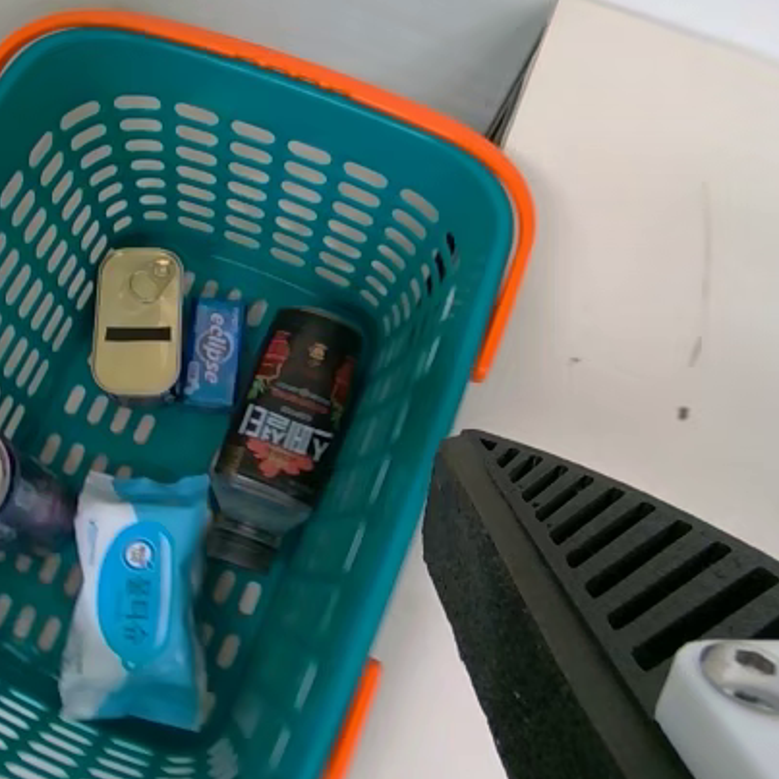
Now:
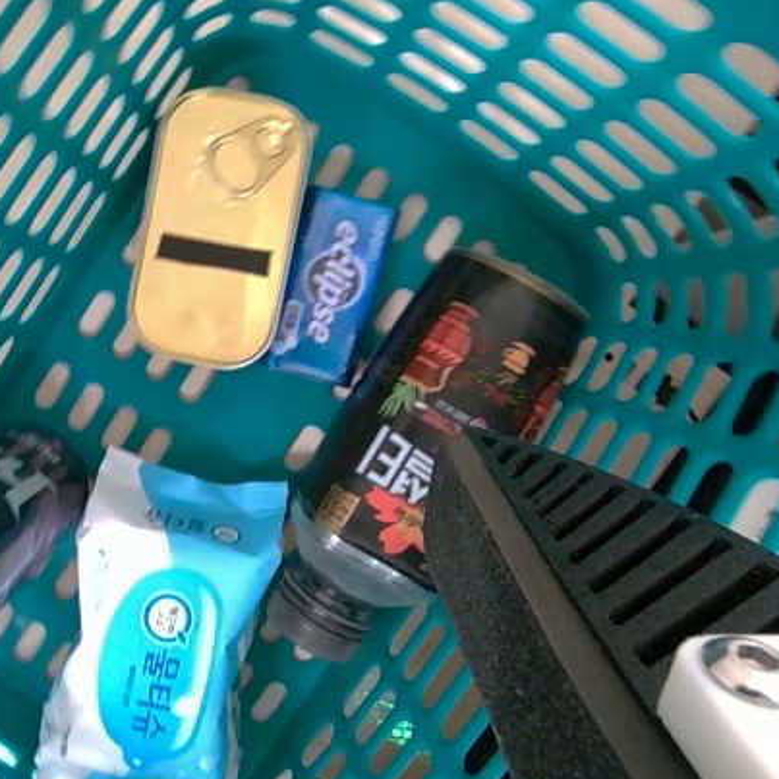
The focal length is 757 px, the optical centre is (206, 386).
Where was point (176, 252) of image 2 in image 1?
[116, 336]
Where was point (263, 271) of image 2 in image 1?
[168, 338]
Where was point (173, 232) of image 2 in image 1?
[112, 326]
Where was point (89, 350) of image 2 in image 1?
[72, 423]
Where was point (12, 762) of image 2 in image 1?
[44, 709]
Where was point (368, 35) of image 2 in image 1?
[205, 212]
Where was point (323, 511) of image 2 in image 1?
[225, 462]
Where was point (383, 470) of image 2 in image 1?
[254, 428]
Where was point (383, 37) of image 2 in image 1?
[212, 211]
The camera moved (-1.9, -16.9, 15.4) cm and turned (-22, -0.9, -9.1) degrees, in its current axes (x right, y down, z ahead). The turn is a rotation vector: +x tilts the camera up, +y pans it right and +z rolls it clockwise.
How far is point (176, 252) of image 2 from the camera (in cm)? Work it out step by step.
In image 1: (116, 336)
Lens distortion: small
Without the rotation = (116, 336) rotated by (22, 0.9, 9.1) degrees = (154, 7)
Shift in y = 7 - 252 = -245 px
Pixels from centre = 7 - 386 = -379 px
Depth = (focal length × move down - pixels from centre × move ahead) / shift = (757 × (-16.9) - (-379) × 15.4) / (-245) = (-12793.3 - (-5836.6)) / (-245) = -6956.7 / (-245) = 28.4 cm
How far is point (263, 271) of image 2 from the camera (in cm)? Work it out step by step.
In image 1: (168, 338)
Lens distortion: small
Without the rotation = (168, 338) rotated by (22, 0.9, 9.1) degrees = (210, 19)
Shift in y = 19 - 271 = -252 px
Pixels from centre = 19 - 386 = -367 px
Depth = (focal length × move down - pixels from centre × move ahead) / shift = (757 × (-16.9) - (-367) × 15.4) / (-252) = (-12793.3 - (-5651.8)) / (-252) = -7141.5 / (-252) = 28.3 cm
